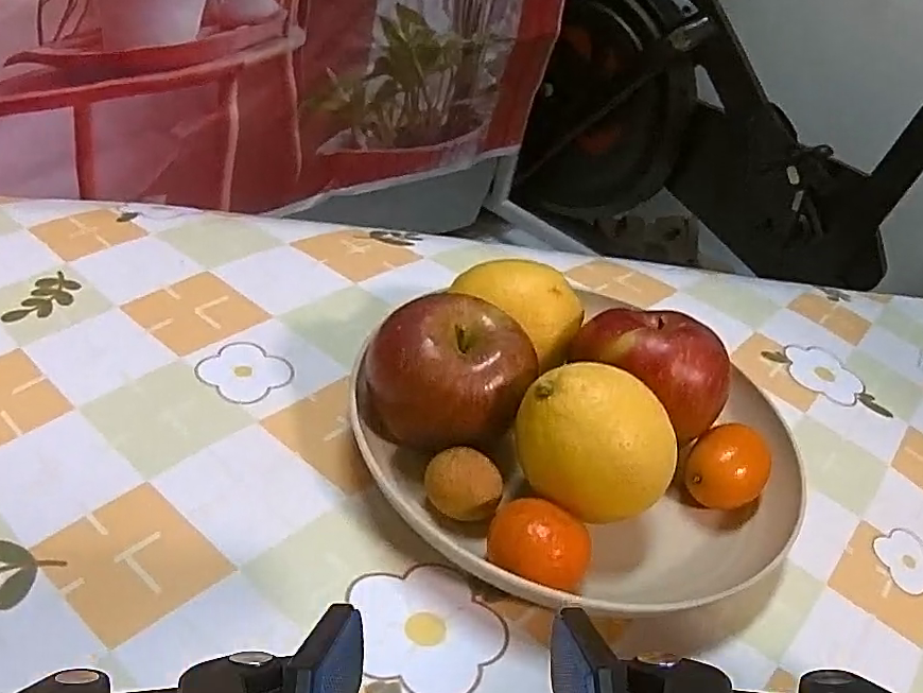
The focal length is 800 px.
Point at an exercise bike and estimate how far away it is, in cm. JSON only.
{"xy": [753, 154], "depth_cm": 114.5}
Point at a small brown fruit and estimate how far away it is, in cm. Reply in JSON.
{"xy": [463, 485], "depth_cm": 28.3}
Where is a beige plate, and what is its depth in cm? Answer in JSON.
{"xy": [747, 559], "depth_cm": 29.4}
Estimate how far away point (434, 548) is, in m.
0.267
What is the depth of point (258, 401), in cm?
33.3
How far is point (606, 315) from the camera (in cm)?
32.4
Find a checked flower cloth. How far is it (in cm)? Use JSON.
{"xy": [47, 400], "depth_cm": 30.8}
